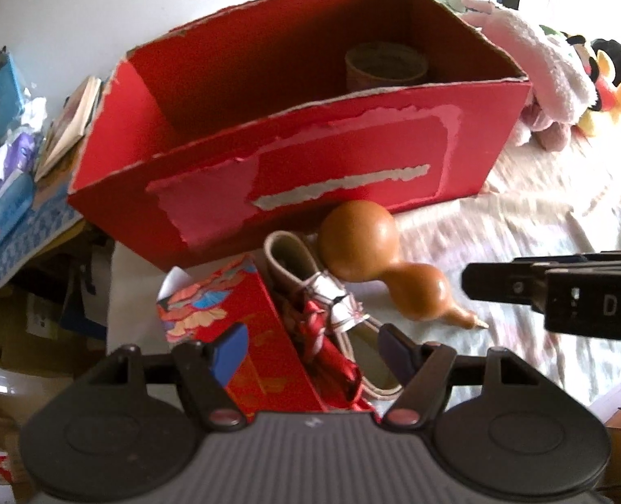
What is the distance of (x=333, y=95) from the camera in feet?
0.990

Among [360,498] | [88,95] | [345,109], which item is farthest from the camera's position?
[88,95]

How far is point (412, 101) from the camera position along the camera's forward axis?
13.1 cm

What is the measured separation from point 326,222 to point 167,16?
0.632m

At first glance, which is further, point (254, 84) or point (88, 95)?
point (88, 95)

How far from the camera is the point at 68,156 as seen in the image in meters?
0.359

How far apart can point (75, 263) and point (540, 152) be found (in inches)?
43.14

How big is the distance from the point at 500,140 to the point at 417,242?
0.103 metres

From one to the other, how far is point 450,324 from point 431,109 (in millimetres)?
146

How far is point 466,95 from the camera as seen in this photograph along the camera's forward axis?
0.130m

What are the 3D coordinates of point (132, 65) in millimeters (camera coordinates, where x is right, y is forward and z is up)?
(-177, 218, 185)

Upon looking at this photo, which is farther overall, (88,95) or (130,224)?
(88,95)

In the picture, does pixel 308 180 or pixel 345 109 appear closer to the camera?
pixel 345 109

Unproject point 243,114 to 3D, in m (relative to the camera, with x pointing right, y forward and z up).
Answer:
(-0.076, 0.312, 0.156)

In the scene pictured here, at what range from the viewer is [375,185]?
0.193 m

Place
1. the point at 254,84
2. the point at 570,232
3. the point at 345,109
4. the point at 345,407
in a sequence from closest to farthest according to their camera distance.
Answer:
the point at 345,109, the point at 345,407, the point at 570,232, the point at 254,84

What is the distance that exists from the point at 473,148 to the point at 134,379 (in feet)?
0.709

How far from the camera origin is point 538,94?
0.577ft

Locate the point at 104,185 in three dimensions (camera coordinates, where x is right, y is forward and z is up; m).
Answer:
(-0.112, 0.134, 0.037)

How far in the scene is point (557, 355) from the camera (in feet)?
0.560

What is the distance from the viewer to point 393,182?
0.638 ft

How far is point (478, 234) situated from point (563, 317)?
173 millimetres

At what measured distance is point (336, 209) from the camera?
0.192 metres
